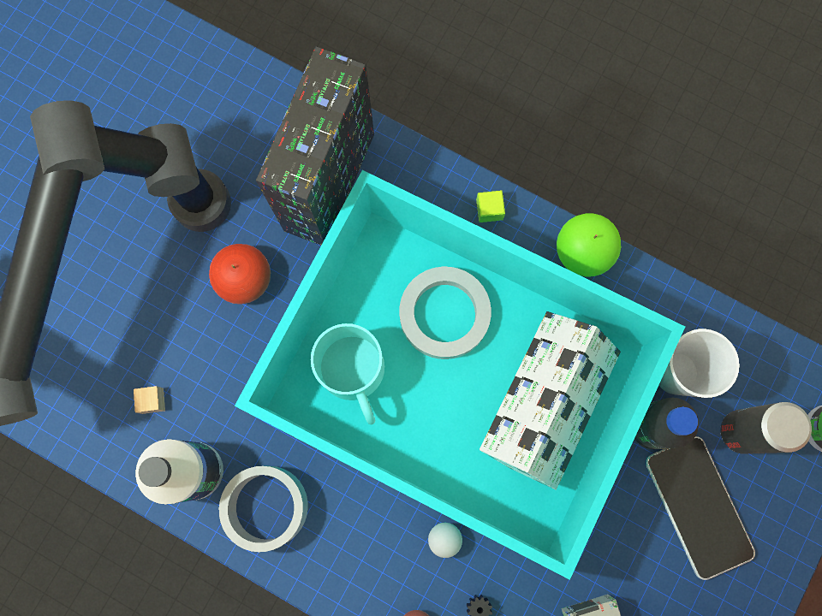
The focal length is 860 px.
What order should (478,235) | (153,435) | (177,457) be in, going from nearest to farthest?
(177,457) < (478,235) < (153,435)

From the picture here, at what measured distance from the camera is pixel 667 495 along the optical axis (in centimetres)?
102.3

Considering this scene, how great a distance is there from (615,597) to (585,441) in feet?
0.600

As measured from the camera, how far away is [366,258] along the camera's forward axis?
1.082 meters

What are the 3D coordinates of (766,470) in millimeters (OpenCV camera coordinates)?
(428, 195, 1036)

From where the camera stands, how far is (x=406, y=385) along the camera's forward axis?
1.053 m

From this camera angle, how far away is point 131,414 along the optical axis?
41.38 inches

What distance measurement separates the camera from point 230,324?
3.513 ft

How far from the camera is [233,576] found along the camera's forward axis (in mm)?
1714

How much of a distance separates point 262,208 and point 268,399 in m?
0.247

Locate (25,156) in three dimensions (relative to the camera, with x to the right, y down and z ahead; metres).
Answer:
(-0.497, -0.195, 1.111)

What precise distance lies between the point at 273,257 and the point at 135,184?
20.4 cm

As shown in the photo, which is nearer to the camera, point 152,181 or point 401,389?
point 152,181

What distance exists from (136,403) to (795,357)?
31.56 inches

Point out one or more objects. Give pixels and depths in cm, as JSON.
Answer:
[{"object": "can", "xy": [766, 429], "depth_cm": 91.3}, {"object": "box", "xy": [551, 399], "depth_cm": 95.6}]

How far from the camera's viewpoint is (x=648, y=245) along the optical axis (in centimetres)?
183.3

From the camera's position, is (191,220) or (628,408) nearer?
(628,408)

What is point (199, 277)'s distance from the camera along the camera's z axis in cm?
108.2
